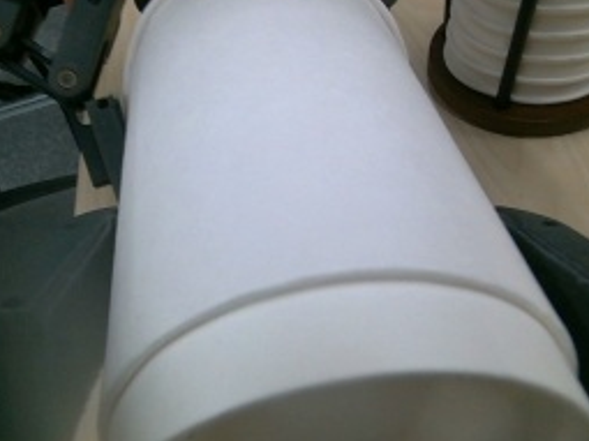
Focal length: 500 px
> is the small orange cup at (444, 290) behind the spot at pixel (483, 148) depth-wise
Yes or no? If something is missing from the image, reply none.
none
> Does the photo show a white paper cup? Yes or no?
Yes
